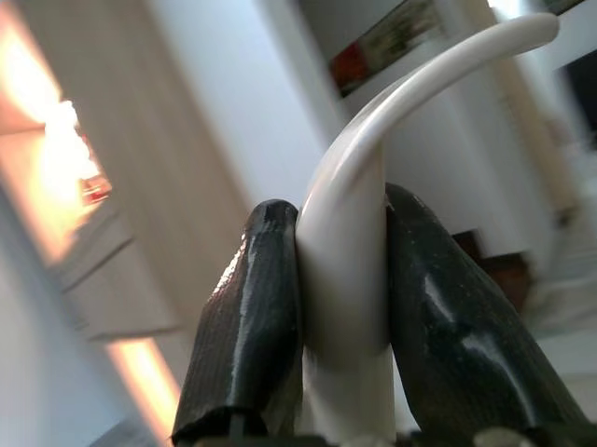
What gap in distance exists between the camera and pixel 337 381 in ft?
0.261

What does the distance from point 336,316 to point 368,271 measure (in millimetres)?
11

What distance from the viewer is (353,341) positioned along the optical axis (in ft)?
0.250

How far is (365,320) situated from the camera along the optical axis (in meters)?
0.075

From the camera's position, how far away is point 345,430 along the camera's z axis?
0.258 feet

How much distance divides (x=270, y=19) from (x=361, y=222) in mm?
1005

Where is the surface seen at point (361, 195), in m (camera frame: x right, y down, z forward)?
(0.011, -0.004, 0.066)

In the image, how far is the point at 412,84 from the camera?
70 mm

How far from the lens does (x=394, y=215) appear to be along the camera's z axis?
7.2cm

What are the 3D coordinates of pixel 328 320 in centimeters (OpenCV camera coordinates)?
(0.6, 2.1, 7.6)

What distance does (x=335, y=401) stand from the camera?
0.080 meters

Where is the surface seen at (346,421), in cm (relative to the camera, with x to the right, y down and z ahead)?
(1.0, 4.3, 7.9)

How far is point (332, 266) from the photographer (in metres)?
0.072

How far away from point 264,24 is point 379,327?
0.977 m

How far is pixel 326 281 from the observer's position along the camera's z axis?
0.073 m
